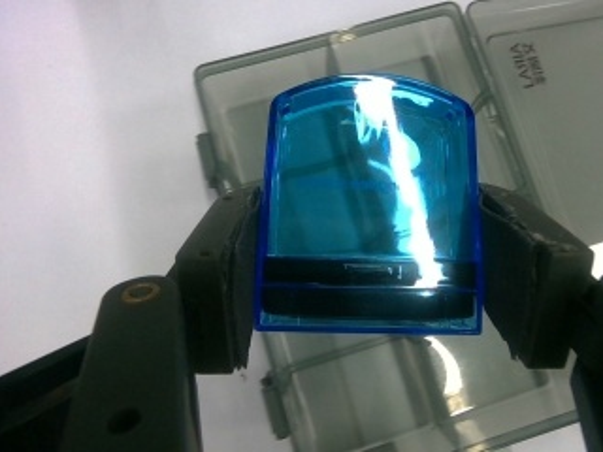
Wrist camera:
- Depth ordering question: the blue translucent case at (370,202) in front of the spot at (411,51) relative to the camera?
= yep
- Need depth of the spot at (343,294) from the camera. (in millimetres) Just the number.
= 88
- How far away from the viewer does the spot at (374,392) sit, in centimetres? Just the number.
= 20.0
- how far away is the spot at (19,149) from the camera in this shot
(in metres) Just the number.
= 0.236
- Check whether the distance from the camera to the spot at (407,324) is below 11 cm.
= yep
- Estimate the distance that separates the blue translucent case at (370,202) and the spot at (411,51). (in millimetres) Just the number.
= 180
